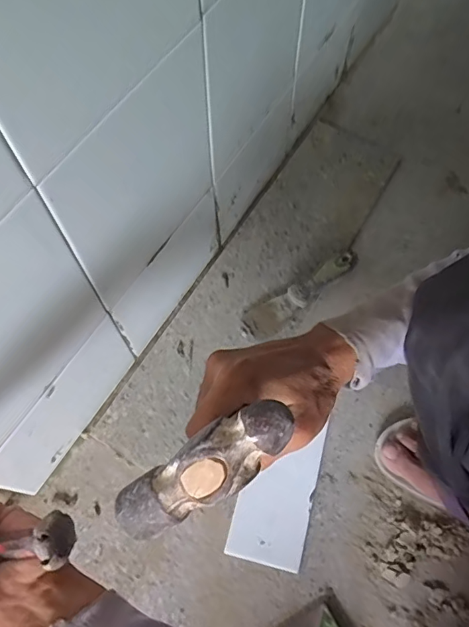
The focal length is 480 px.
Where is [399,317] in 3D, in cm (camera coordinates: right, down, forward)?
(11.9, 0.3, 34.2)

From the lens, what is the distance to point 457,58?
81.7cm

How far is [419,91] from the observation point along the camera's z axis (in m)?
0.813

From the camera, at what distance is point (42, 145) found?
21.42 inches

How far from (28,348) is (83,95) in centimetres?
27.5

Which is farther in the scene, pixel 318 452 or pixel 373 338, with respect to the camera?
pixel 318 452

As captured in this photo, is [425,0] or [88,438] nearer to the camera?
[88,438]

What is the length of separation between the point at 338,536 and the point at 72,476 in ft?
1.050

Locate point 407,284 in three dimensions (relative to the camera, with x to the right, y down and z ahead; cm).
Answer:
(13.3, -2.1, 36.7)

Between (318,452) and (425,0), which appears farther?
(425,0)

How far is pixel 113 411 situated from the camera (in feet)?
1.945

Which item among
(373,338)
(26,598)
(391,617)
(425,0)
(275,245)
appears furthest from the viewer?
(425,0)

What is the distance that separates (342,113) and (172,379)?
0.505 metres

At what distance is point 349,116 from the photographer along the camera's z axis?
76.2 cm

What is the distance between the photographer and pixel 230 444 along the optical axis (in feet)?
0.780

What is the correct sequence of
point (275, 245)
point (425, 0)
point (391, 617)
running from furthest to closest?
point (425, 0), point (275, 245), point (391, 617)

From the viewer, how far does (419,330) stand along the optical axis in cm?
26.5

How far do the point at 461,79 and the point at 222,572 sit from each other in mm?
835

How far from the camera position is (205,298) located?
0.652 m

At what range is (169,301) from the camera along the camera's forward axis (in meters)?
0.654

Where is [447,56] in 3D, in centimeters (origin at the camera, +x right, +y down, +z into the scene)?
(36.0, -43.1, 82.0)

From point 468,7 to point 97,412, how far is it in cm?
85.5

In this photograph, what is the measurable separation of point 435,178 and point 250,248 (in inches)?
12.58
